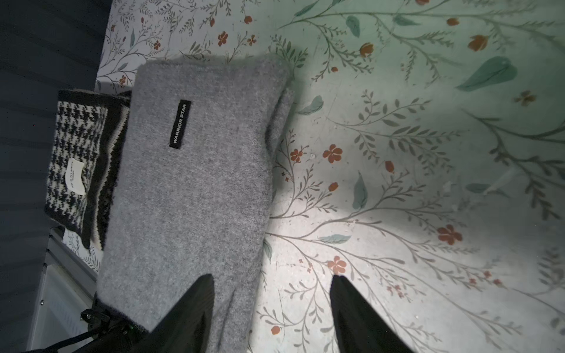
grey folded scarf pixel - (195, 189)
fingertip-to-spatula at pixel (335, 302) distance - No spatula in this image.
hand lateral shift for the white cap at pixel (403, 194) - No white cap in this image.
